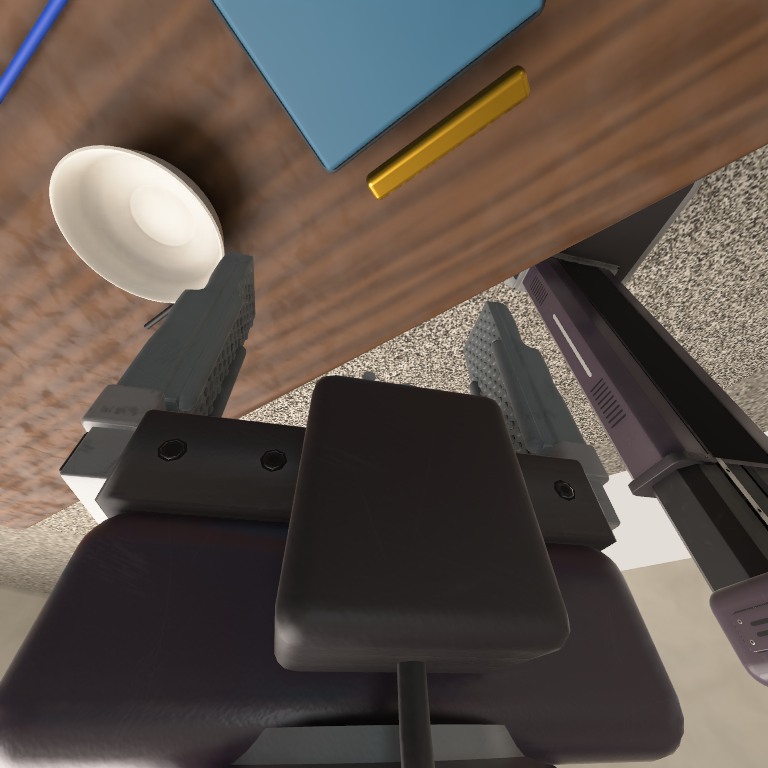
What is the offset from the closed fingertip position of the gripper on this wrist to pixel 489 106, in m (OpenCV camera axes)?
(0.080, -0.162, 0.098)

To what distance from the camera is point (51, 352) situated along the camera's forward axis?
1.590 ft

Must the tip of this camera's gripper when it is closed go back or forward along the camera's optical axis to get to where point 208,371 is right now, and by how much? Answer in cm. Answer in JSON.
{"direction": "back", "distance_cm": 5.9}

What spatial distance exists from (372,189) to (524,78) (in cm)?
12.4

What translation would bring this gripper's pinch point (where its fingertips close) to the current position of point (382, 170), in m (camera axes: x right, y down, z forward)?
(0.005, -0.134, 0.126)

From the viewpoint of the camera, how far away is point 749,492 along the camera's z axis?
50.3 centimetres

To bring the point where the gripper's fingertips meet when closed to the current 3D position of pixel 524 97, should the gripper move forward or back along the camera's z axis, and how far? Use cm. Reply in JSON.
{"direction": "forward", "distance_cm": 9.7}

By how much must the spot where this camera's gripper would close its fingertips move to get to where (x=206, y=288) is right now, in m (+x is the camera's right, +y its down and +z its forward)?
(-0.051, 0.002, -0.039)

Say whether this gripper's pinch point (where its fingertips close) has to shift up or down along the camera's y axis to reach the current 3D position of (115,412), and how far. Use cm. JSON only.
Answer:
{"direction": "down", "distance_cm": 3.9}

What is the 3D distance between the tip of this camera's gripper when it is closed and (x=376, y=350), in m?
1.382

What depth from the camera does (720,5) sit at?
0.875 feet

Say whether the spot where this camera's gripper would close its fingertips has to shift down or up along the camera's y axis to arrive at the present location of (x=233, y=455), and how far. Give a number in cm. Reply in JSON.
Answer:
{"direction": "down", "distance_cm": 4.6}

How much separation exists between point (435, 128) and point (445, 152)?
0.017 meters

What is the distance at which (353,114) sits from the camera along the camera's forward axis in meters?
0.261

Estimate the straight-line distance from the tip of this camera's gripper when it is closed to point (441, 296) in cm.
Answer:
30.1

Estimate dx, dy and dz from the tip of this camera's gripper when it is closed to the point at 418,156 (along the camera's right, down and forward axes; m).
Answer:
(0.032, -0.140, 0.119)

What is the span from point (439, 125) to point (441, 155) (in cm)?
1.9

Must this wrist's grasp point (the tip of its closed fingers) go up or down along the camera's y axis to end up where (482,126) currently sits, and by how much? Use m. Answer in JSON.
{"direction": "up", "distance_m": 0.155}

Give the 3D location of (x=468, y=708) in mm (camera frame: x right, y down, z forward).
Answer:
(11, 43, 48)

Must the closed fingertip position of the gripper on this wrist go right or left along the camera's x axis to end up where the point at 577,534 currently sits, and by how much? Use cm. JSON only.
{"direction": "right", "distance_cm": 4.4}
